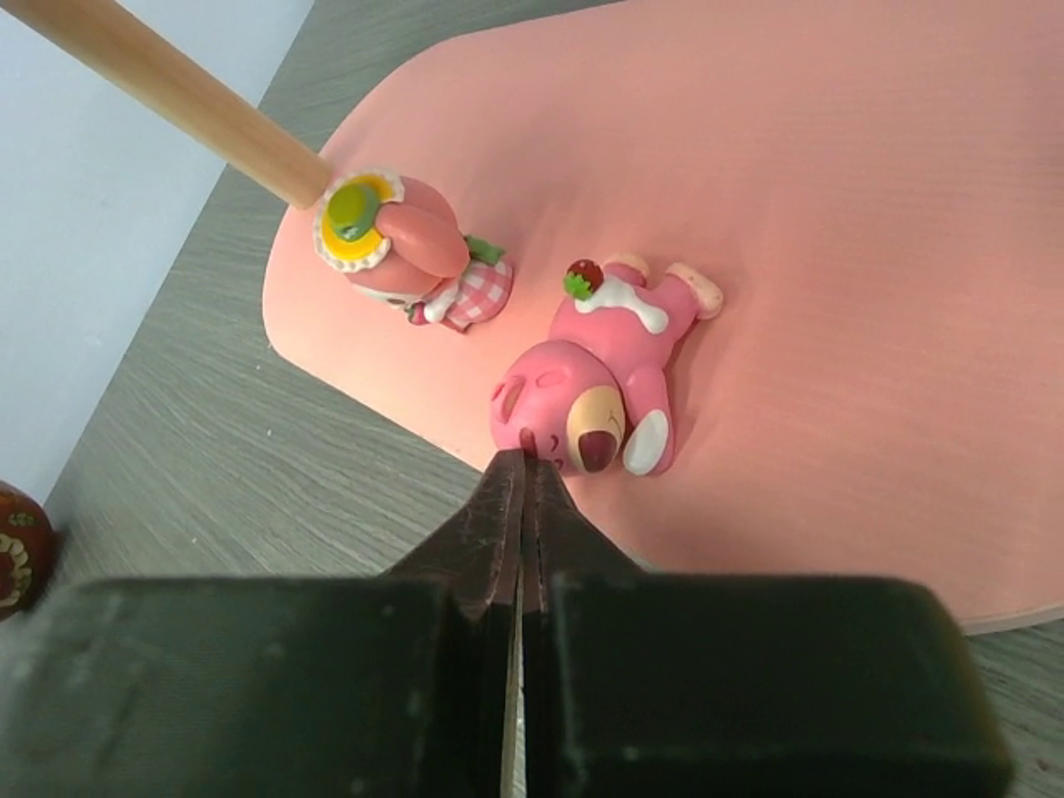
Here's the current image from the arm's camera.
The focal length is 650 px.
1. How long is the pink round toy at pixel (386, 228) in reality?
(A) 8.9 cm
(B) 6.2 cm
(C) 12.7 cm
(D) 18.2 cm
B
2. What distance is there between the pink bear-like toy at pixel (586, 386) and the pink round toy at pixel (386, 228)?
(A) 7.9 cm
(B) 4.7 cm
A
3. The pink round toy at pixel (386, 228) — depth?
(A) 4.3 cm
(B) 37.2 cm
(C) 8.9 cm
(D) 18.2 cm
D
